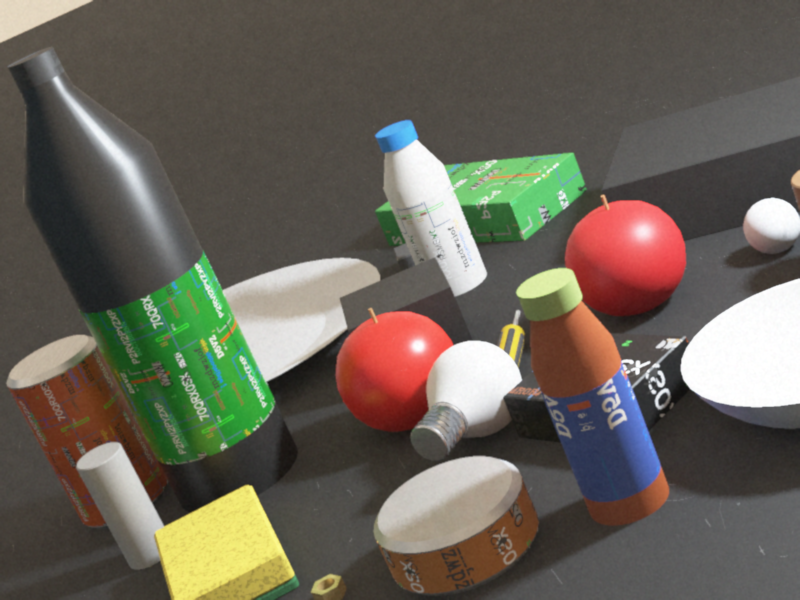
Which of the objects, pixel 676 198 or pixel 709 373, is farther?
pixel 676 198

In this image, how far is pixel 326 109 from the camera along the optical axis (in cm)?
192.4

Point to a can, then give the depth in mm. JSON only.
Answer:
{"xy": [456, 526], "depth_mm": 721}

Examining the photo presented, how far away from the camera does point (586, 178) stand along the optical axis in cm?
124.4

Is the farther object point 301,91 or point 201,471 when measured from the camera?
point 301,91

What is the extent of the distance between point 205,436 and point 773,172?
436mm

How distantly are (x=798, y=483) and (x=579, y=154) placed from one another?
25.74 inches

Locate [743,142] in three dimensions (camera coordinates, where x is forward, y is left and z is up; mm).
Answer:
(1004, -245, 112)

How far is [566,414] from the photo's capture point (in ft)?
2.327

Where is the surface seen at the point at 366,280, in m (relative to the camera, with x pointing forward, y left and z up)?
(1.168, 0.028, 0.016)

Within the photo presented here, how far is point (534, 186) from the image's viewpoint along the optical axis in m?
1.169

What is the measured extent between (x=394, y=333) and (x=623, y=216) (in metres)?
0.170

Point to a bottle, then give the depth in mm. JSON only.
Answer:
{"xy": [428, 208], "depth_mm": 1084}

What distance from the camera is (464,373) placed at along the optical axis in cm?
84.6

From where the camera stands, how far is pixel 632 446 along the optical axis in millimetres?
715

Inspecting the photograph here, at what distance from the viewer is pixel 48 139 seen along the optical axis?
0.852m

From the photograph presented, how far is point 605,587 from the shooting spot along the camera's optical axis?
685 mm

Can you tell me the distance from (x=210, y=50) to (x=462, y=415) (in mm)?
2150

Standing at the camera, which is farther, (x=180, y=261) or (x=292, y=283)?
(x=292, y=283)
